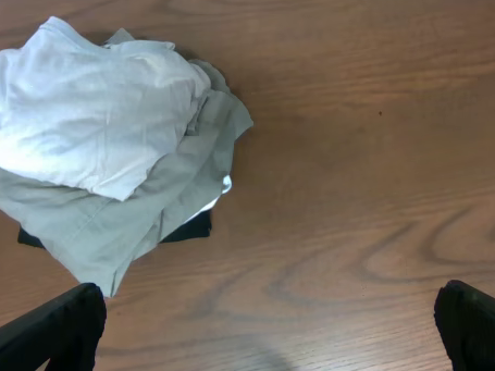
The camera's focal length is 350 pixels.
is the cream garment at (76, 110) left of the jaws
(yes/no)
yes
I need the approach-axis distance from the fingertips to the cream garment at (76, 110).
approximately 0.258 metres
